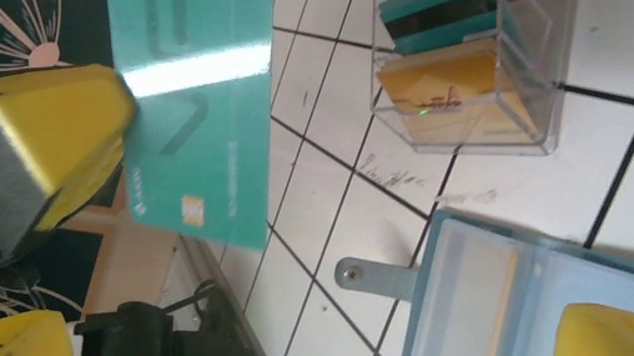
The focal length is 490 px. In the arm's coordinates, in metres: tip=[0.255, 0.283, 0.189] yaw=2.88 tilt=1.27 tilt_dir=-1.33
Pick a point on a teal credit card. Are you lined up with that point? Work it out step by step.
Teal credit card: at (199, 115)
Spot straight below the gripper: right of the image
Error right in the image ≈ -0.043 m
Error up in the image ≈ 0.071 m
Image right, in the arm's axes = (cos(yaw), sin(yaw)) = (cos(2.88), sin(2.88)) = (-0.966, 0.259)
Image up, in the arm's axes = (-sin(yaw), cos(yaw)) = (-0.259, -0.966)
Move = error right · image right + error up · image up = -0.043 · (-0.966, 0.259) + 0.071 · (-0.259, -0.966) = (0.023, -0.080) m
Goal = tip + move = (0.255, 0.283) + (0.023, -0.080) = (0.278, 0.203) m
Distance to move = √(0.023² + (-0.080)²) = 0.083 m
Lined up (within 0.02 m)? 0.083 ≥ 0.02, so no
